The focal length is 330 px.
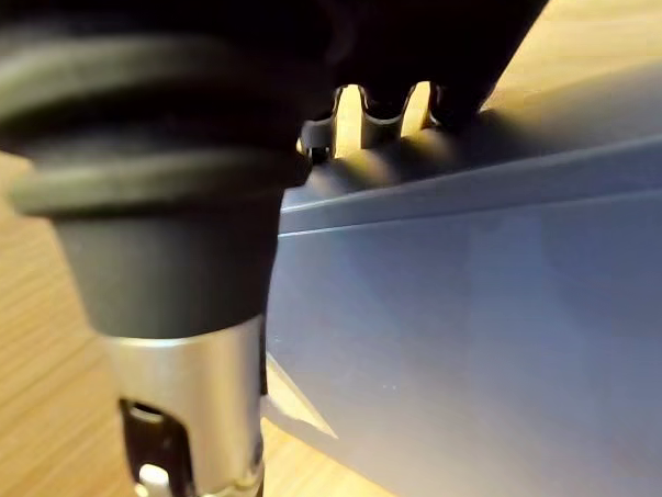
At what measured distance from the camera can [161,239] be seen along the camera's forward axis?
55 mm

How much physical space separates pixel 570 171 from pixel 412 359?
0.323 ft

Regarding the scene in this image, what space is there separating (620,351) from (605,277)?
30mm

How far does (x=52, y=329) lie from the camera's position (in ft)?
0.79

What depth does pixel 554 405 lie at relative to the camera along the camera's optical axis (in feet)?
0.38

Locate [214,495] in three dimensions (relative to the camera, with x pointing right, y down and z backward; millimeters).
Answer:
(-25, 54, -69)

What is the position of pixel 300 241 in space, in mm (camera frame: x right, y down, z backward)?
(-13, -3, -138)

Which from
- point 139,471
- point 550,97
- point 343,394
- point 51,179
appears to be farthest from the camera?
point 343,394

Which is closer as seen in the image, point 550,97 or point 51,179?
point 51,179

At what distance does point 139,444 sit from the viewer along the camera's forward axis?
67 mm

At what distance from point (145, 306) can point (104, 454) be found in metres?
0.32

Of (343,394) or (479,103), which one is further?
(343,394)

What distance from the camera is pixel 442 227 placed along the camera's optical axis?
103mm

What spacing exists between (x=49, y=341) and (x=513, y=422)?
1.003 ft

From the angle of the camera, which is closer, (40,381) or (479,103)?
(479,103)

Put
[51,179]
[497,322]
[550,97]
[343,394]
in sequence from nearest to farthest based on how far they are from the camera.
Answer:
1. [51,179]
2. [550,97]
3. [497,322]
4. [343,394]

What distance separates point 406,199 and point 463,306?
0.05 m

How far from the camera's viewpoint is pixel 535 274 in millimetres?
104

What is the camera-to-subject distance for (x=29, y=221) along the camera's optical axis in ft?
0.74

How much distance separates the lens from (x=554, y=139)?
82 mm

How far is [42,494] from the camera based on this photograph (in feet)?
0.78

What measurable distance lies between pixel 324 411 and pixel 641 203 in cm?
21.0

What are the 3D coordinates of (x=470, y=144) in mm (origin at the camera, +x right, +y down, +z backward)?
(40, -30, -99)
